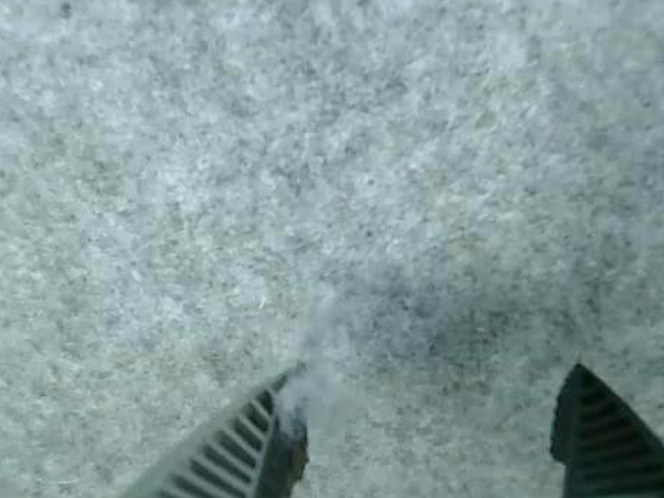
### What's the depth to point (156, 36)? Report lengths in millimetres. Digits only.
122

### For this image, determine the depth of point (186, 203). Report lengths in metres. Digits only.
0.136

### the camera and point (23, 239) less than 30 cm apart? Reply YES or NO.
YES

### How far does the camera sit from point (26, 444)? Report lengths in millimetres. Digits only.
168

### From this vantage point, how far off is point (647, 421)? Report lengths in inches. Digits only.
6.1

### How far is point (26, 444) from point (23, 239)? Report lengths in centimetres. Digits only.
6.0

